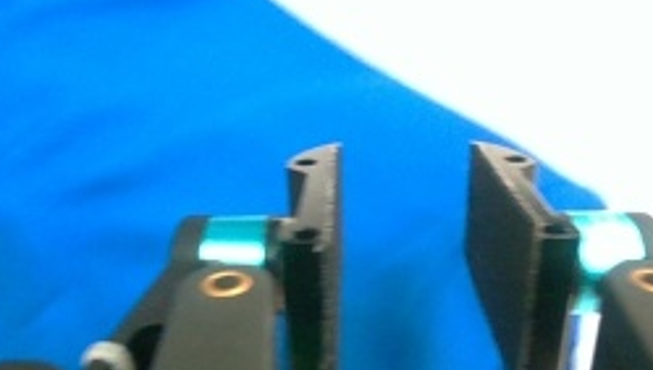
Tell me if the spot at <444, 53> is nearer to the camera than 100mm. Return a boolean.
False
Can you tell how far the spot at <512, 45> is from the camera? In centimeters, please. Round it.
Estimated at 23cm.
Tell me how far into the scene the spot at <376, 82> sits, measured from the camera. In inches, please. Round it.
It's 8in away.
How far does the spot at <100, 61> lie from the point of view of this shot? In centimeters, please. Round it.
I'd say 22cm.
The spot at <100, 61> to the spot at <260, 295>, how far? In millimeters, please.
I get 178mm.
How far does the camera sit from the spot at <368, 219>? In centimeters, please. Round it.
I'd estimate 18cm.
